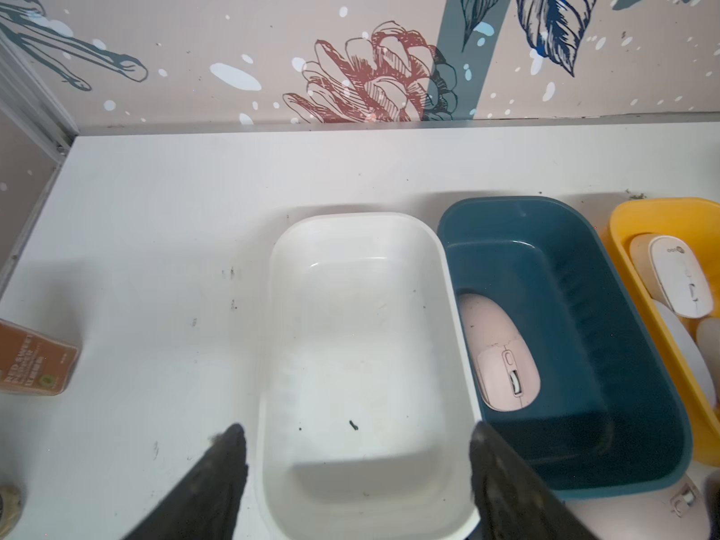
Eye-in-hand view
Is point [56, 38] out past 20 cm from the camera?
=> Yes
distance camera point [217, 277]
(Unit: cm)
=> Its depth is about 33.6 cm.
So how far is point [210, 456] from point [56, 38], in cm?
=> Straight line: 53.1 cm.
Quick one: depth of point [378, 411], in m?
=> 0.283 m or so.
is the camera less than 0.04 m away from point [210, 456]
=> No
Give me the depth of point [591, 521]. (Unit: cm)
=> About 24.3 cm from the camera.
